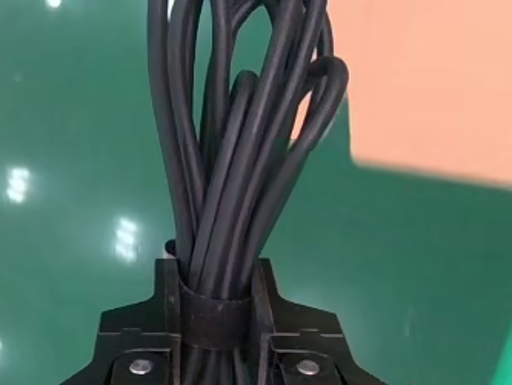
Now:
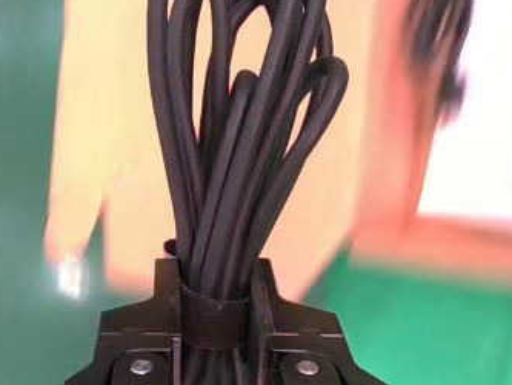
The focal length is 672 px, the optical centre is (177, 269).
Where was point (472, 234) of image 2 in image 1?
out of view
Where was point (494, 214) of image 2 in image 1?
out of view
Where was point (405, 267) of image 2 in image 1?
out of view
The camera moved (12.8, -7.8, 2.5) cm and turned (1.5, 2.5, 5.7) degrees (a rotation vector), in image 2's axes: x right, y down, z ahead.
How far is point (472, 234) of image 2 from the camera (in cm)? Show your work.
In image 1: out of view, so can't triangulate
Estimated depth ~ 32.5 cm
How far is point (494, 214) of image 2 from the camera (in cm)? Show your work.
In image 1: out of view, so can't triangulate
Estimated depth ~ 31.8 cm
